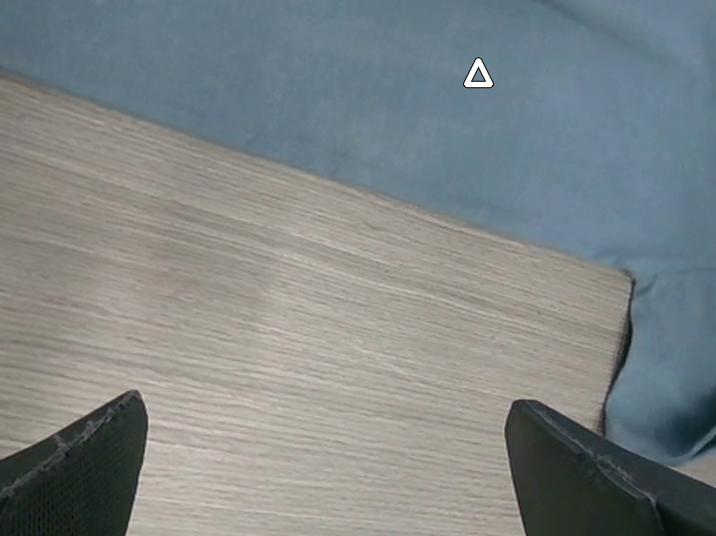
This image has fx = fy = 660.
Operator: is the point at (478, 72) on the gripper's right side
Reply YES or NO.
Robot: YES
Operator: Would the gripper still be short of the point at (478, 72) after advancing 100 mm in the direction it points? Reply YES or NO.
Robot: YES
